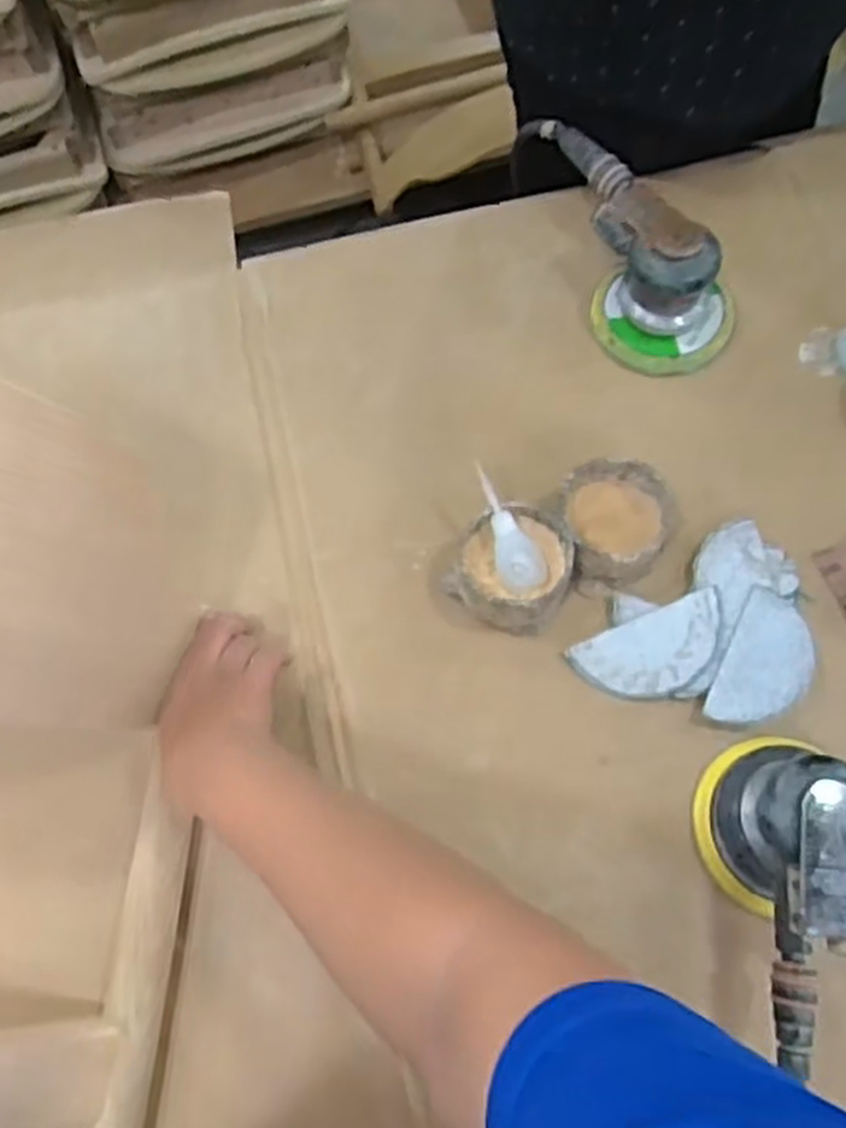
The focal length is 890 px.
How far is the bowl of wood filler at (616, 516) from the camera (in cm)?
65.7
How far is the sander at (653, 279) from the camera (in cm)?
72.2
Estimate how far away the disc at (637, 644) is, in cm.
64.1
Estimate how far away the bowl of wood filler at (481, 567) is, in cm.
64.1
